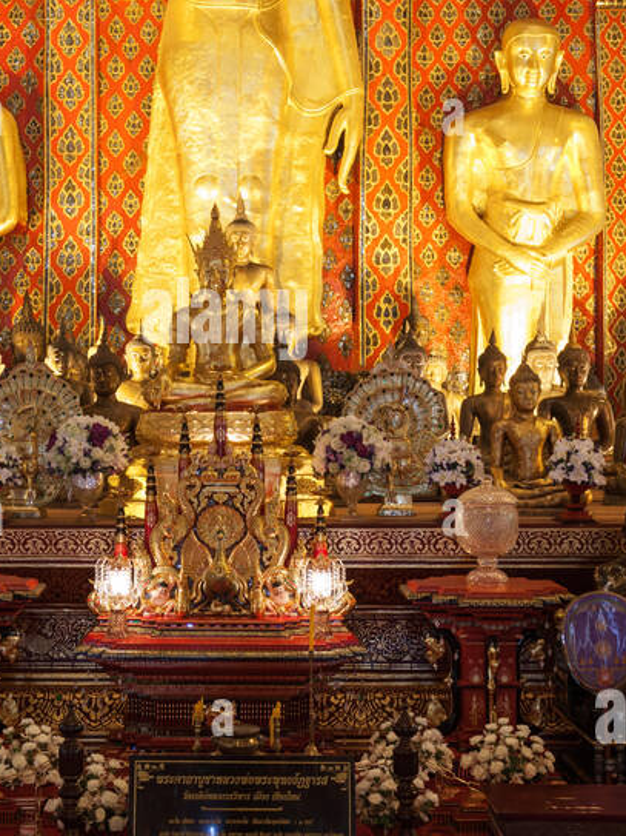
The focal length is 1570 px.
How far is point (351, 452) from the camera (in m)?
7.426
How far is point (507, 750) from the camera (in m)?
5.656
